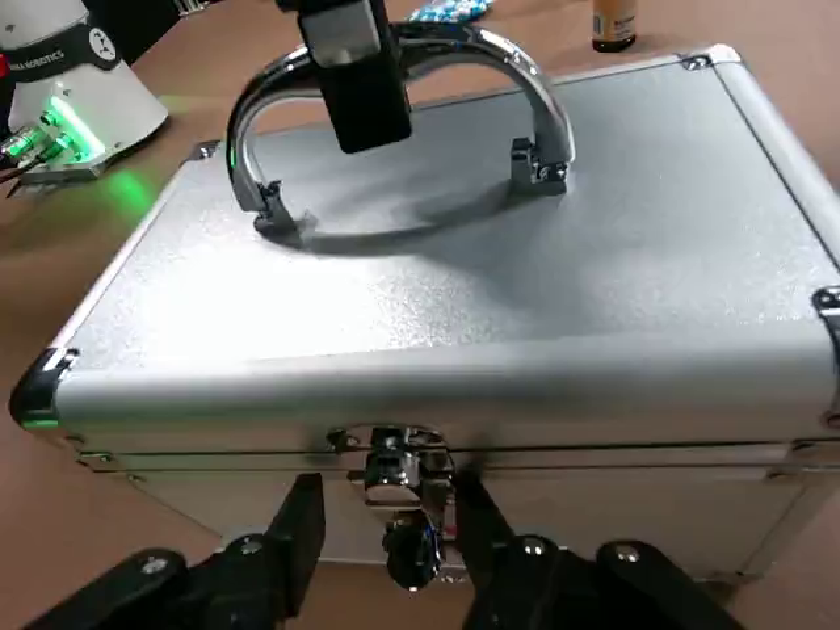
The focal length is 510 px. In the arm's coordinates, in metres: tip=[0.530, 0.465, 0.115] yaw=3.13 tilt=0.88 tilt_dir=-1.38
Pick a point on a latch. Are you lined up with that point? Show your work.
Latch: pixel (398, 483)
Spot straight below the gripper: (393, 495)
Gap right in the picture ≈ 0.008 m
Gap up in the picture ≈ -0.007 m (measured in the arm's xy plane; from this camera angle, the point appears above the landing spot)
Picture right, in the arm's axes = (cos(yaw), sin(yaw)) = (cos(3.13), sin(3.13)) = (-1.000, 0.012)
Picture up, in the arm's axes = (-sin(yaw), cos(yaw)) = (-0.012, -1.000)
Move = gap right · picture right + gap up · picture up = 0.008 · (-1.000, 0.012) + (-0.007) · (-0.012, -1.000) = (-0.008, 0.007) m
Goal = tip + move = (0.530, 0.465) + (-0.008, 0.007) = (0.522, 0.472) m
Distance to move = √((-0.008)² + 0.007²) = 0.011 m
Lined up (within 0.02 m)? 0.011 < 0.02, so yes
